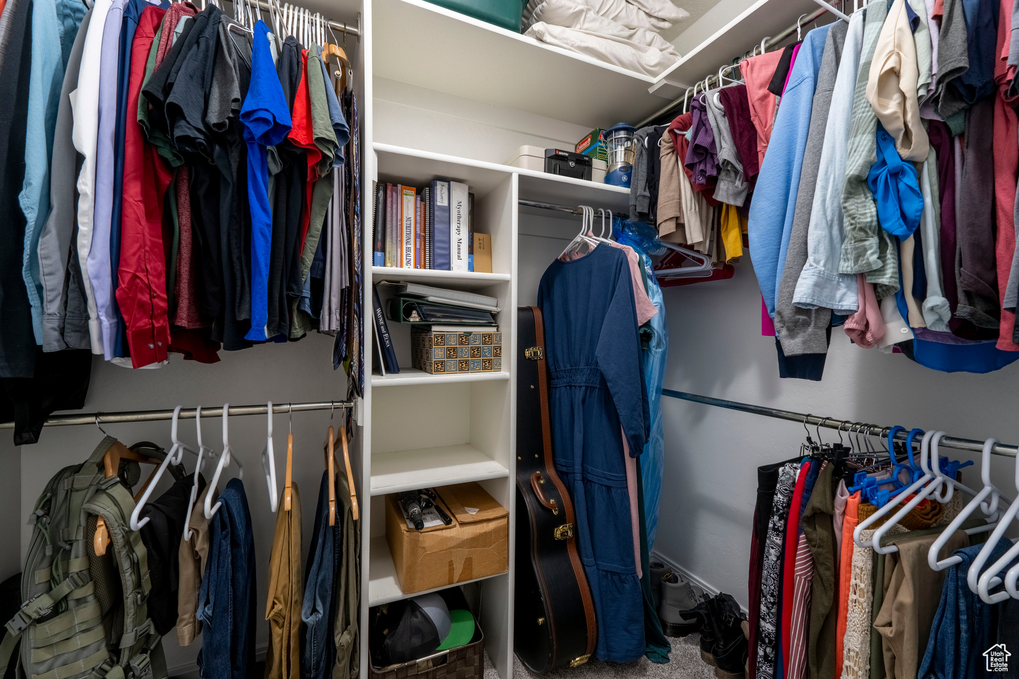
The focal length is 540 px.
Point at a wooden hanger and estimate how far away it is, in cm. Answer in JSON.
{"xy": [349, 470], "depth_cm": 130.3}
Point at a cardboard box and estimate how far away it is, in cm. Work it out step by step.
Position in the image: (450, 541)
Edge pixels: (392, 559), (508, 522)
Size in pixels = √((508 - 392)² + (559 - 522)²) = 122 px
True size ≈ 34.3 cm
Depth = focal length × true size / size in pixels = 540 × 34.3 / 122 = 151.8 cm
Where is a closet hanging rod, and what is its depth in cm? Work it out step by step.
Position in the image: (559, 208)
Edge pixels: (517, 202), (623, 215)
Size in pixels = √((623 - 517)² + (215 - 202)²) = 107 px
True size ≈ 35.0 cm
Depth = focal length × true size / size in pixels = 540 × 35.0 / 107 = 176.6 cm
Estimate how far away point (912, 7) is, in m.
1.063
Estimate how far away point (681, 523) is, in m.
2.130
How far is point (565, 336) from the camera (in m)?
1.756
